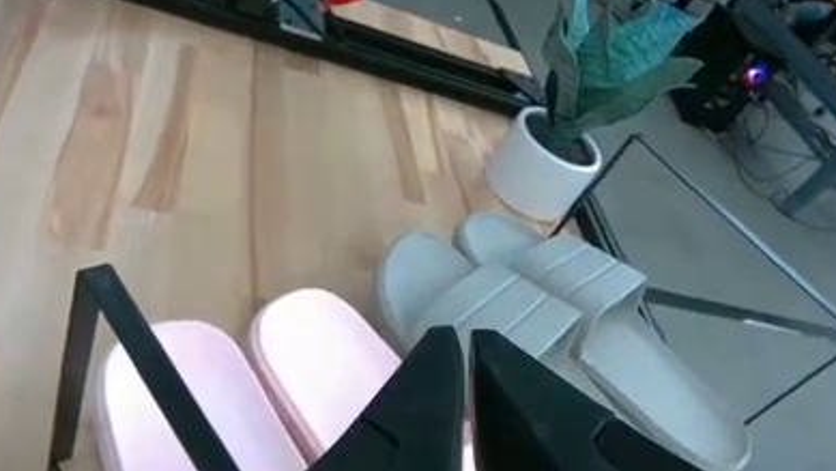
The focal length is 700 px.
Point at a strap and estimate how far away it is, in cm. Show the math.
Position in the image: (495, 302)
Opposite edges: (434, 302), (577, 317)
Apparent span = √((577 - 434)² + (317 - 302)²) = 144 px
Real span ≈ 9.4 cm
Distance from the camera = focal length · real span / apparent span = 700 · 9.4 / 144 = 45.7 cm
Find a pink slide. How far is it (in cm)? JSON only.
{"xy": [323, 358], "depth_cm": 38.9}
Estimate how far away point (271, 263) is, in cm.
52.2
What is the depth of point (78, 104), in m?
0.552
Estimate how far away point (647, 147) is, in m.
3.212
